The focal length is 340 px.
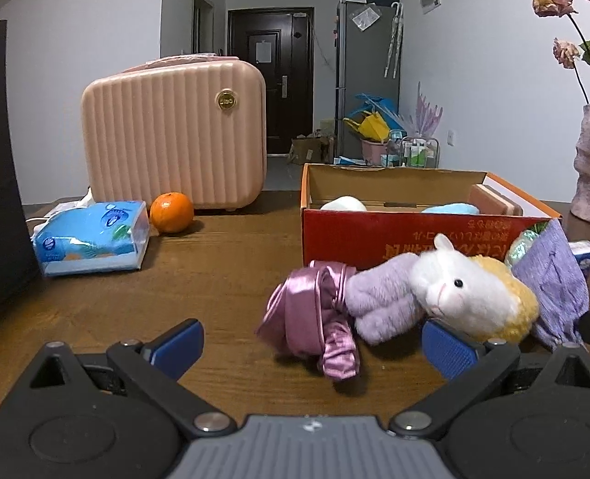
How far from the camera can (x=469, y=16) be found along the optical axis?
133.7cm

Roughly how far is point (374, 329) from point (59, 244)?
35.1 cm

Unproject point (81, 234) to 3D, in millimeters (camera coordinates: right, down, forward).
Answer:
(-252, -6, 349)

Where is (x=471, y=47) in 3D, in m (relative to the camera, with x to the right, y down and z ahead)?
(0.888, -0.988, 1.389)

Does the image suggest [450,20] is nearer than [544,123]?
No

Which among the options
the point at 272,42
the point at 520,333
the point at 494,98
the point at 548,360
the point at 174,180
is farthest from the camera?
the point at 272,42

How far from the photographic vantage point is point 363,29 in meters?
2.56

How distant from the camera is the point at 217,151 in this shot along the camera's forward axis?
49.2 centimetres

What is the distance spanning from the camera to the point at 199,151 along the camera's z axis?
490mm

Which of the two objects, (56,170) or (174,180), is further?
(56,170)

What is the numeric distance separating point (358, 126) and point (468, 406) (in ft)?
9.21

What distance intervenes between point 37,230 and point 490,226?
613 millimetres

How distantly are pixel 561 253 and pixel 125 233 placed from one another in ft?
1.44

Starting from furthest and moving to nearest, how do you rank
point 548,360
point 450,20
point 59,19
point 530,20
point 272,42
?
point 272,42
point 59,19
point 450,20
point 530,20
point 548,360

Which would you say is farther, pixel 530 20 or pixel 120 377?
pixel 530 20

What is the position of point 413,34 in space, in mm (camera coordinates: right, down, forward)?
(909, -1619, 2251)

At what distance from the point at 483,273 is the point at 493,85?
1463 mm

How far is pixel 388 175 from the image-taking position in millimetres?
550

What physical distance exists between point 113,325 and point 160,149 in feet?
0.99

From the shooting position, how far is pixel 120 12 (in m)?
2.08

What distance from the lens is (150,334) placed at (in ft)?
0.91

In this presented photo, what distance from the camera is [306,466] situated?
0.05 metres

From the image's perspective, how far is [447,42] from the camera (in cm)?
167.5
